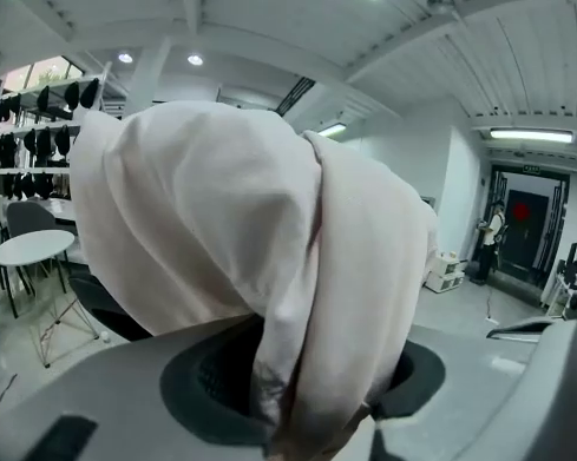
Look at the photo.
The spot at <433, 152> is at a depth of 6.4 ft.
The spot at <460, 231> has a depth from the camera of 7.8 ft.
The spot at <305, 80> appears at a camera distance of 11.7 ft.
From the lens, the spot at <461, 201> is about 7.0 ft away.
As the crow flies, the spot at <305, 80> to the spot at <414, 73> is 9.7 ft.
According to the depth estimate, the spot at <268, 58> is 5.4 ft from the camera.
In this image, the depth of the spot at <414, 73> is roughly 4.8 ft.
